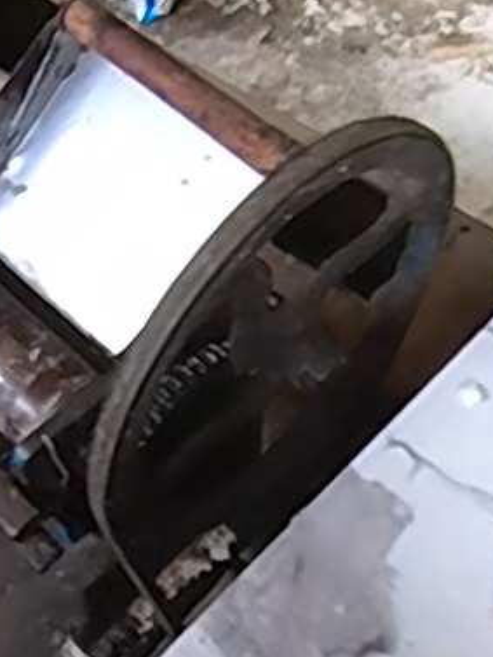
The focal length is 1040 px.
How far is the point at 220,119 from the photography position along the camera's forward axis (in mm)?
513

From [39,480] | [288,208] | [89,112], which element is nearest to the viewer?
[288,208]

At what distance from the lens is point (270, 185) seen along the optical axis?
438 millimetres

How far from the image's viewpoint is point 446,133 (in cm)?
96.1

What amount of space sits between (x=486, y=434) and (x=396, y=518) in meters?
0.065

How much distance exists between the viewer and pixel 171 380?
0.519m

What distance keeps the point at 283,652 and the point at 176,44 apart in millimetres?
708

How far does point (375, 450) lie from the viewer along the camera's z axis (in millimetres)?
518

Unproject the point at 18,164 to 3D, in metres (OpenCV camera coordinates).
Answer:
(-0.135, -0.097, 0.603)

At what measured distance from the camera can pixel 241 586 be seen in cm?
47.6

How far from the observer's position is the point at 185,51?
1018 millimetres

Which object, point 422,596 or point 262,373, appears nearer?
point 422,596

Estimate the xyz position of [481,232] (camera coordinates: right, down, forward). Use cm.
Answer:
(19.9, -8.2, 89.7)

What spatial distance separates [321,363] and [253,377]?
0.123 feet

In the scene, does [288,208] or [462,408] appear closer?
[288,208]

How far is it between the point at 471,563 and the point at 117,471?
161 millimetres

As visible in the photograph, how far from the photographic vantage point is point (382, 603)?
47.3 cm

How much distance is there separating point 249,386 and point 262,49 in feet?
1.843

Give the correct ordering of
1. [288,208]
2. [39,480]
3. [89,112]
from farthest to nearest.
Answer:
[89,112], [39,480], [288,208]

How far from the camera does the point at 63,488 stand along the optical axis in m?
0.514

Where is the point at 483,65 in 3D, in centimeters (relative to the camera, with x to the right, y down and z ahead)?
(23.0, -25.6, 100.8)

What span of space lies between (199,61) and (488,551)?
0.655m
